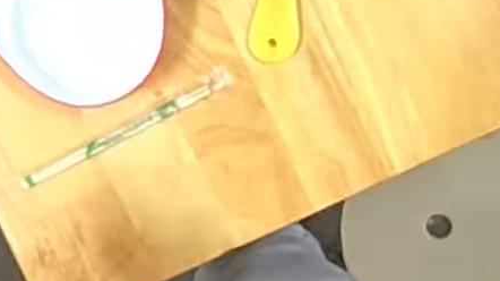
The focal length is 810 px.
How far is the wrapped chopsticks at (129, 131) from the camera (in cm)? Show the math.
Opposite edges: (26, 188), (230, 73)
True size ~ 21.4 cm
Apparent size = sqrt((230 - 26)**2 + (188 - 73)**2) = 234 px
Distance = focal length * true size / apparent size = 810 * 21.4 / 234 = 74.1 cm
